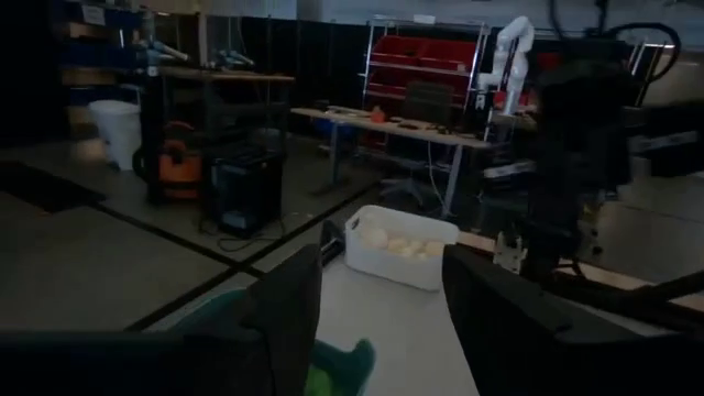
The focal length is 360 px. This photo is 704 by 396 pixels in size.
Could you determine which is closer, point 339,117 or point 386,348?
point 386,348

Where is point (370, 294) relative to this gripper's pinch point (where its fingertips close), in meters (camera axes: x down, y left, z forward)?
(0.140, -0.016, 0.503)

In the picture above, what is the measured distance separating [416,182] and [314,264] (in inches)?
139.76

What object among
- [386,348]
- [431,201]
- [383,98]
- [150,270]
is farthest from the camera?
[383,98]

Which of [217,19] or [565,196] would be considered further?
[217,19]

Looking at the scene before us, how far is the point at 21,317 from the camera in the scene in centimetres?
154.5

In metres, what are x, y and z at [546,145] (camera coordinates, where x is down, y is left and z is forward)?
(-0.056, -0.193, 0.356)

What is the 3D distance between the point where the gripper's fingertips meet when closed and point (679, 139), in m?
0.335

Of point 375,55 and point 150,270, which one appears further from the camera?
point 375,55

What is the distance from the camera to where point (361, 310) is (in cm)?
57.0

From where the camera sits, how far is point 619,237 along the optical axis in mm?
2756

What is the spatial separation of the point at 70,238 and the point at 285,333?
2788 mm

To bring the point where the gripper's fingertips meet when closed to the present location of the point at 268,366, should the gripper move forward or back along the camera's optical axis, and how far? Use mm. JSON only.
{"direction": "back", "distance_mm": 51}

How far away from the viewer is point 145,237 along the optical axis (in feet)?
7.637

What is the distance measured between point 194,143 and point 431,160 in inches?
84.45

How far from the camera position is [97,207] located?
2.651 meters

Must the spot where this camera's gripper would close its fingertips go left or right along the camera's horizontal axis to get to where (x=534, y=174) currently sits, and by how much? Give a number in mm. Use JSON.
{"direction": "right", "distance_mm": 170}

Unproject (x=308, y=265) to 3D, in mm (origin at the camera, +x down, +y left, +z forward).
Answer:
(16, 11, 87)

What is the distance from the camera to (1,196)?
104.39 inches

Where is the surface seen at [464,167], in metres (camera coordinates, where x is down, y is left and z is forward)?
(-0.300, -0.975, 3.160)

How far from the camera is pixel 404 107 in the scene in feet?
11.772

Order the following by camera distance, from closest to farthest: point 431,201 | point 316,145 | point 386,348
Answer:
1. point 386,348
2. point 431,201
3. point 316,145

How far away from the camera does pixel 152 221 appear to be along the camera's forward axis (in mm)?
2533

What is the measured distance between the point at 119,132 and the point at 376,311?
3.486 m

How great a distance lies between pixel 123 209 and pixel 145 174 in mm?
376

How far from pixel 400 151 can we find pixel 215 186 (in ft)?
6.180

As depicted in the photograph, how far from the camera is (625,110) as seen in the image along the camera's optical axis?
0.330 meters
